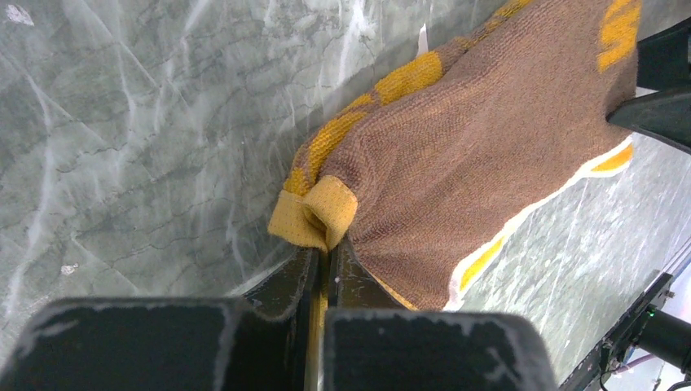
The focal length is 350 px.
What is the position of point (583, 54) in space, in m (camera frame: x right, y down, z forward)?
(0.128, -0.076, 0.185)

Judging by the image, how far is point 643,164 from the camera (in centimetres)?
35.4

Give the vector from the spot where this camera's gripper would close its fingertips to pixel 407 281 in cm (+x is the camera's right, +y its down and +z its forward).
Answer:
(3.6, 2.3, 1.9)

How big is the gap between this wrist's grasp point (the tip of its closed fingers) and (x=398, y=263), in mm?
38

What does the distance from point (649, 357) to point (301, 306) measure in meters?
0.685

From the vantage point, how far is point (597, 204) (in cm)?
32.0

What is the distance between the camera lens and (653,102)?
19.5 cm

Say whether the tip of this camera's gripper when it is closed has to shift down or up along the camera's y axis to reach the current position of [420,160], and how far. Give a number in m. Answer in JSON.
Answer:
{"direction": "up", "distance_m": 0.033}

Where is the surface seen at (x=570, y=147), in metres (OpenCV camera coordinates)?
(0.132, -0.030, 0.204)

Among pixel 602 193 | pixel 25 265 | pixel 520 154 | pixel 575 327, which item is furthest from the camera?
pixel 575 327

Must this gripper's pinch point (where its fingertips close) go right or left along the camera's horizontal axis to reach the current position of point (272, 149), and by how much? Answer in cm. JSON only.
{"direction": "left", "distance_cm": 2.1}

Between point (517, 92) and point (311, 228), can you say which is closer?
point (311, 228)

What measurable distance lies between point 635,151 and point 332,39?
34.8 centimetres

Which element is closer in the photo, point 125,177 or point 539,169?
point 125,177

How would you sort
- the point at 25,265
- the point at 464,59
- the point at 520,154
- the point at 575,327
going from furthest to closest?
1. the point at 575,327
2. the point at 520,154
3. the point at 464,59
4. the point at 25,265

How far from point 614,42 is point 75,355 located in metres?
0.261

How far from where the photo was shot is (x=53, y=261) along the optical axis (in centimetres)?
10.4

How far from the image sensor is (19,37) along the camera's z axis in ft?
0.283

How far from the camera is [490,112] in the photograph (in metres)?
0.160

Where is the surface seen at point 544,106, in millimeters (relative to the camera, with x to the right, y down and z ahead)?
(106, -48, 184)

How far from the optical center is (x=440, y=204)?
16.6 centimetres

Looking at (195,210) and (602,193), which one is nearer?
(195,210)

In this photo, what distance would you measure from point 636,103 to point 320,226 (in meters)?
0.202

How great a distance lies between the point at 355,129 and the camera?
0.130 metres

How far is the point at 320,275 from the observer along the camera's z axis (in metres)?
0.095

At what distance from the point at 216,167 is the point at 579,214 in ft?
1.016

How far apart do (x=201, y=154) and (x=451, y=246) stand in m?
0.124
